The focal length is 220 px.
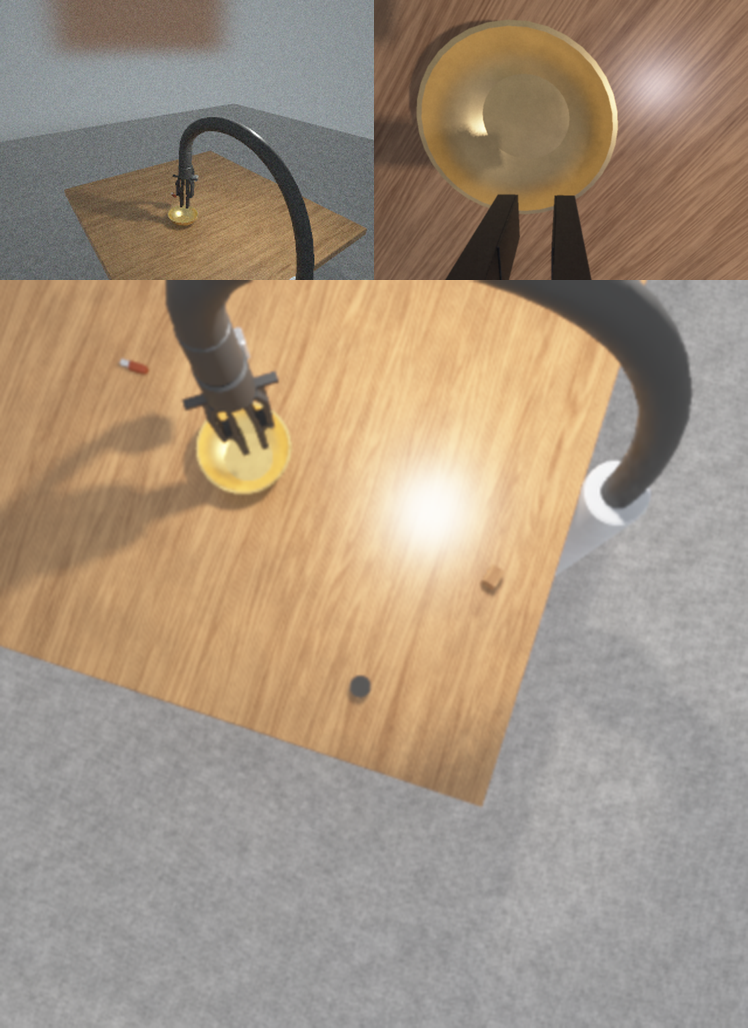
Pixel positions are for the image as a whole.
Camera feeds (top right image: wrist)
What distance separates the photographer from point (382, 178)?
0.634 ft

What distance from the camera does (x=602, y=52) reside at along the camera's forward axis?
6.25 inches

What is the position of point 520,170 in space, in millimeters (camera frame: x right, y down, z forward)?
(-33, 25, 179)

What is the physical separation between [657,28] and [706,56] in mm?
43

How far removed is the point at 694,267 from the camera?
0.225m

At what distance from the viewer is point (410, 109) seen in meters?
0.173

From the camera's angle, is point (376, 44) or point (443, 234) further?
point (443, 234)

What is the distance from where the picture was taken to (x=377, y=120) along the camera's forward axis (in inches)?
6.93

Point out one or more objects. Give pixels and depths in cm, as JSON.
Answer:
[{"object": "bowl", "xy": [516, 114], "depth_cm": 17.0}]

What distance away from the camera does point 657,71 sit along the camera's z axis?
16.3 centimetres

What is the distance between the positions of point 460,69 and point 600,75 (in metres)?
0.090

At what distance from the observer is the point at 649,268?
0.742 feet

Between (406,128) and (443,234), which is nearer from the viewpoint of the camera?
(406,128)

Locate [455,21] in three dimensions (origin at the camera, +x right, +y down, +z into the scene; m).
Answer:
(-0.074, -0.083, 0.153)

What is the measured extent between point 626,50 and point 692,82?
0.185 feet

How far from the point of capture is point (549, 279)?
0.759ft

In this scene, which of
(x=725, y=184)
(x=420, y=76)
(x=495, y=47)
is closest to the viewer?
(x=495, y=47)

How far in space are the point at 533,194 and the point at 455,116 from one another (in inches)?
3.20
